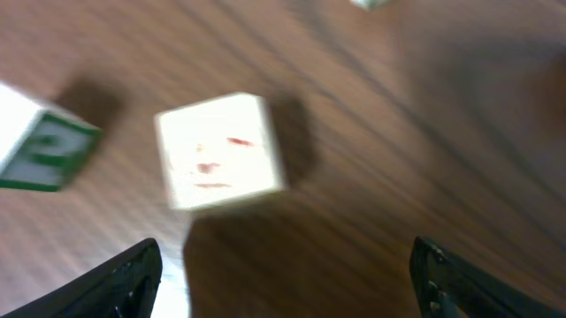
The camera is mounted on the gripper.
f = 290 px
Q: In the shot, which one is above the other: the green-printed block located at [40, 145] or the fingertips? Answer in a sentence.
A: In the shot, the green-printed block located at [40, 145] is above the fingertips.
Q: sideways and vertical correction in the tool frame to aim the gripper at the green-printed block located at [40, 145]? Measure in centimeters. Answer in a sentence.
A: Aligning the claw with the green-printed block located at [40, 145] in the gripper's own frame takes 8.5cm to the left and 3.3cm up.
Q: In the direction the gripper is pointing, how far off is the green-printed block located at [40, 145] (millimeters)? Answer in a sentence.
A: Moving straight along its axis, the tool tip reaches the level of the green-printed block located at [40, 145] after 21mm.
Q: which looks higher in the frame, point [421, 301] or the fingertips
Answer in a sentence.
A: In the frame, the fingertips appear higher than point [421, 301].
